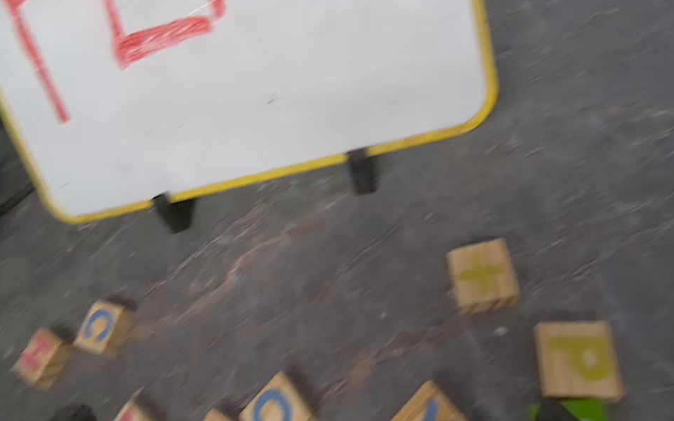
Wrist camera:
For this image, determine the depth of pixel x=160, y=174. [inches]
approximately 13.7in
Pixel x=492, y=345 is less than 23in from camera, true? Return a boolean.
true
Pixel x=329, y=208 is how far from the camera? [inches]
approximately 13.0in
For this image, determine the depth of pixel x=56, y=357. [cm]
approximately 34.0cm
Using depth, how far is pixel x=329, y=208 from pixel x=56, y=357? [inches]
approximately 8.7in
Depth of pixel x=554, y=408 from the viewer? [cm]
approximately 9.6cm
